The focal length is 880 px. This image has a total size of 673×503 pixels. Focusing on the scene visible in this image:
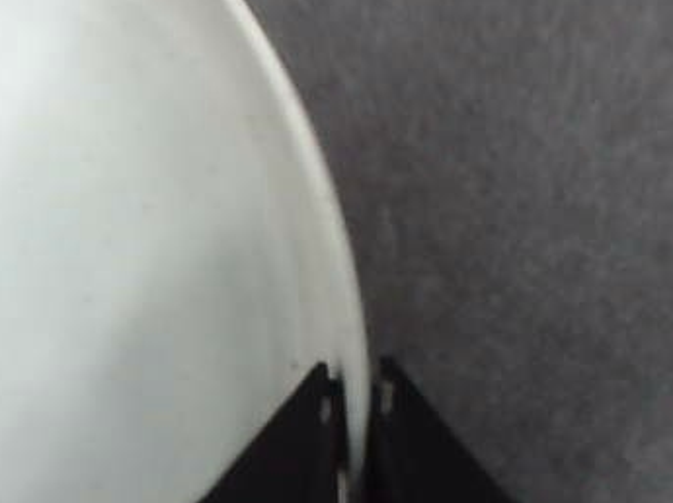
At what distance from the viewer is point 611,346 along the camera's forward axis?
141 mm

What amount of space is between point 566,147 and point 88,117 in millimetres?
84

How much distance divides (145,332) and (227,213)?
0.083ft

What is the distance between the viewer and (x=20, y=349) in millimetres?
163

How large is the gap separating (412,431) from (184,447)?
0.190 ft

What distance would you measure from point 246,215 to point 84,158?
34mm

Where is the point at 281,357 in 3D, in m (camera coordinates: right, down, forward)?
(-0.009, 0.017, 0.143)

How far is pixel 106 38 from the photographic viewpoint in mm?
157

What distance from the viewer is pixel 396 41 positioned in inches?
6.03

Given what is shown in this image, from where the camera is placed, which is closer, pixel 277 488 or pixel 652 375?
pixel 277 488

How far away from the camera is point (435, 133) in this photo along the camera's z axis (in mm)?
150

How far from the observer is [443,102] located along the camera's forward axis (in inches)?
5.91

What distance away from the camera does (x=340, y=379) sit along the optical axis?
12.0 cm

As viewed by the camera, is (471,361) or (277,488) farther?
(471,361)

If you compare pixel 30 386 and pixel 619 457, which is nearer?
pixel 619 457

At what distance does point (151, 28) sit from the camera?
0.504 ft

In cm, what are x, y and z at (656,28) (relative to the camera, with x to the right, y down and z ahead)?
(5.2, -3.6, 14.1)

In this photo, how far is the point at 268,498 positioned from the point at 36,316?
87 mm

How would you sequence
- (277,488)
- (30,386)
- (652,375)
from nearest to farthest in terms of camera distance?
(277,488), (652,375), (30,386)

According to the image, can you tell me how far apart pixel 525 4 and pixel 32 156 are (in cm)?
9.3

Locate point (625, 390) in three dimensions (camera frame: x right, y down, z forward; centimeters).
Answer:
(4.5, 2.2, 14.0)

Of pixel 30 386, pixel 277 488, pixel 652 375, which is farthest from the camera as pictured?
pixel 30 386

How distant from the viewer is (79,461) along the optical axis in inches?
6.22
